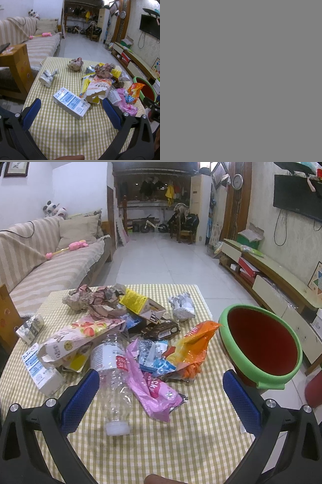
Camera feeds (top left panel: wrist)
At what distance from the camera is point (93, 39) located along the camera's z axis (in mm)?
2910

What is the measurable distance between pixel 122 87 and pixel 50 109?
1.003ft

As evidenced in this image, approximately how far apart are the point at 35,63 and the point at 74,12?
14.455 ft

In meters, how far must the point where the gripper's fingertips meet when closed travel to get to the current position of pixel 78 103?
0.091

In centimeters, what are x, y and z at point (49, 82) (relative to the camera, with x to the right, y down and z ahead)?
(-10.7, 0.8, 25.1)

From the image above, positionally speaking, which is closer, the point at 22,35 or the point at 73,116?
the point at 73,116

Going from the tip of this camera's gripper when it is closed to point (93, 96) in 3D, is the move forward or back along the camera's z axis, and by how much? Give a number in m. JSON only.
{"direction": "forward", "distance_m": 0.060}

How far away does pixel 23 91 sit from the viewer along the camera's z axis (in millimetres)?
284

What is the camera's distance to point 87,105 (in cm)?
21.5

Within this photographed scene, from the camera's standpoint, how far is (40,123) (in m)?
0.173

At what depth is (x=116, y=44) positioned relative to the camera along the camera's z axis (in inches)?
68.63

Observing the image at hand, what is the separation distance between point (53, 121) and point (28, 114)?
153 millimetres

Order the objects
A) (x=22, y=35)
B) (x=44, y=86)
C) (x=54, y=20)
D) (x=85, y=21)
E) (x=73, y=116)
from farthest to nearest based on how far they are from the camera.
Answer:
(x=85, y=21)
(x=54, y=20)
(x=22, y=35)
(x=44, y=86)
(x=73, y=116)

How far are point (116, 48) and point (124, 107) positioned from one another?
197.8 cm

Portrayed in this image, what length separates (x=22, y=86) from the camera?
262mm

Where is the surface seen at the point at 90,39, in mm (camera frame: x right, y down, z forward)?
(484, -1785, 3040)

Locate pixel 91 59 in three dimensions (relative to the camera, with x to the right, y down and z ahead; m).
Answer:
(0.245, -0.430, 1.533)

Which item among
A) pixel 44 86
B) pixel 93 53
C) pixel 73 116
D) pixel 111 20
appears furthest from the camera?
pixel 111 20

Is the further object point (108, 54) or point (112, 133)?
point (108, 54)

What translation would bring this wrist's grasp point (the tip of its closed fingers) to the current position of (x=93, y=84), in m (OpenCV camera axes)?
(0.053, -0.018, 0.092)

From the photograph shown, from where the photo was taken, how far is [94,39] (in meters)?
2.921

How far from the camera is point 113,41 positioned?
2.349 m

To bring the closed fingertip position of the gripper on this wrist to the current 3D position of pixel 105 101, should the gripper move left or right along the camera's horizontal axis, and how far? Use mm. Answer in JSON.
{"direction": "right", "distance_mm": 51}

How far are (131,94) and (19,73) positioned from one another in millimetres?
457

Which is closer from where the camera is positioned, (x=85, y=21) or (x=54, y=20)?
(x=54, y=20)

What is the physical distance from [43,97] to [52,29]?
1.564 meters

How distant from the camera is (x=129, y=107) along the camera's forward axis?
235mm
